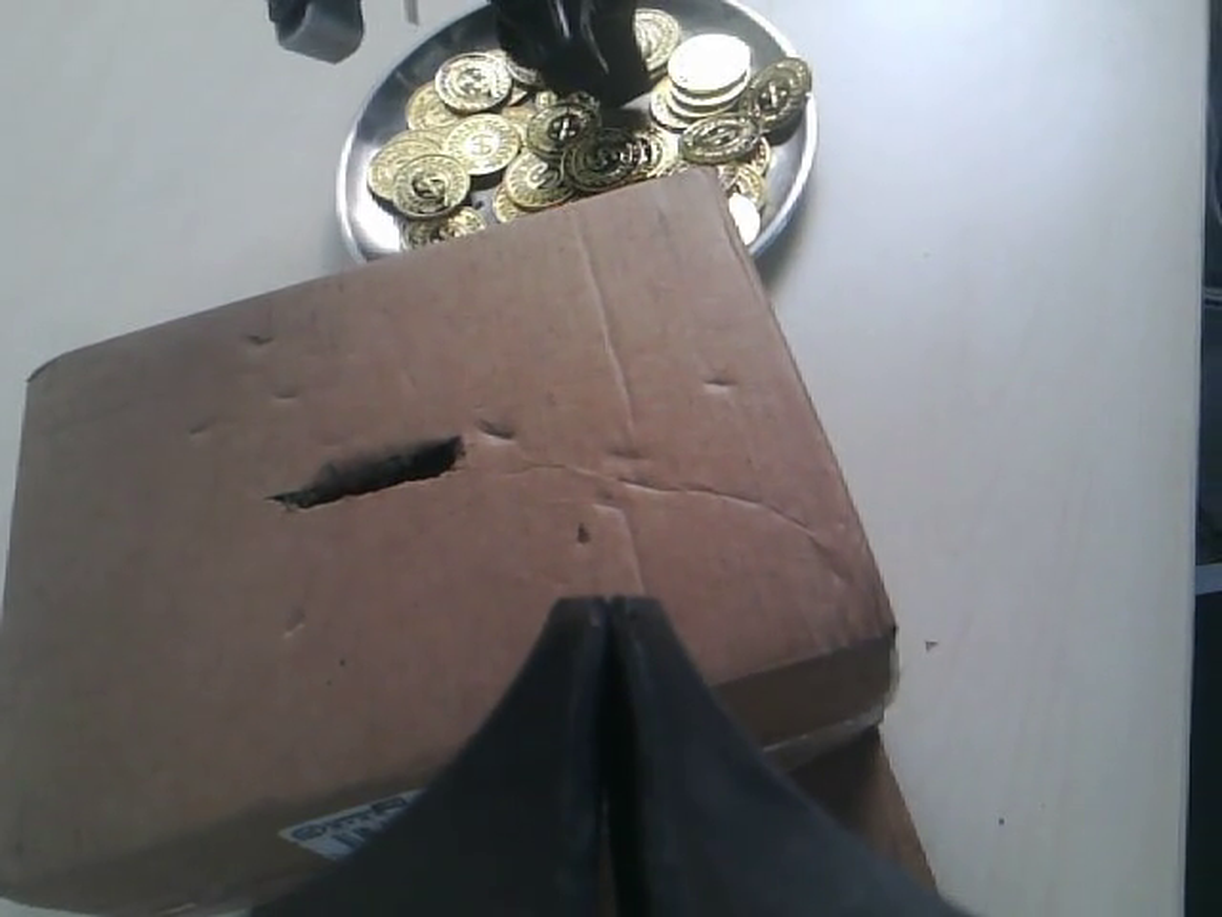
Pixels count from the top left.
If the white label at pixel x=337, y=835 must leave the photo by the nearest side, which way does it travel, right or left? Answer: left
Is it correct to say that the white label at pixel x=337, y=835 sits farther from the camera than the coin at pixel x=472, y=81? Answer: no
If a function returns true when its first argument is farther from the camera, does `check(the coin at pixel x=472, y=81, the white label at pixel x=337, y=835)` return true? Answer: yes
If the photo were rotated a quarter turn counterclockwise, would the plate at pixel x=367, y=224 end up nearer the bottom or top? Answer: bottom
